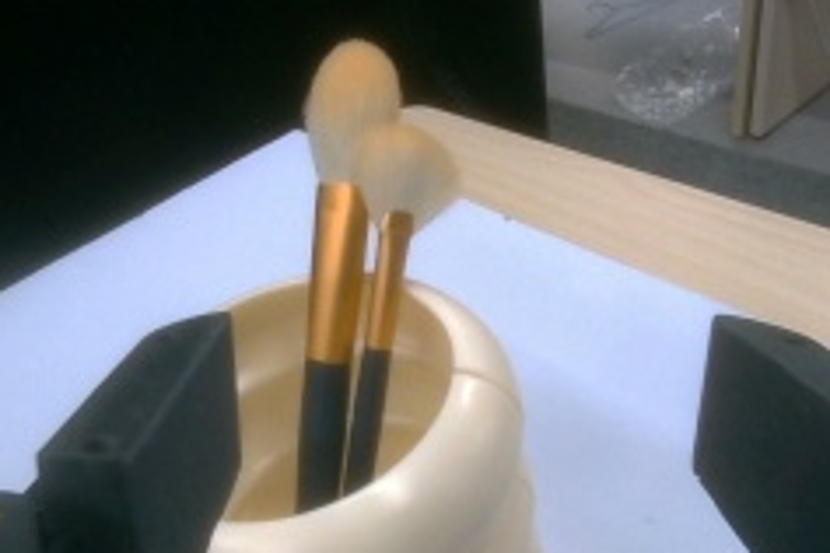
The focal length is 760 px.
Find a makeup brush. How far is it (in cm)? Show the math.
Location: (355, 82)
Opposite edges: (344, 440), (353, 41)
Apparent size = sqrt((353 - 344)^2 + (440 - 41)^2) = 399 px
Actual size: about 10.1 cm
Distance = focal length * actual size / apparent size = 760 * 10.1 / 399 = 19.2 cm
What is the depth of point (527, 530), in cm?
18.6
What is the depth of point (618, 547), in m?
0.23
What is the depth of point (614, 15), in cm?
211.3
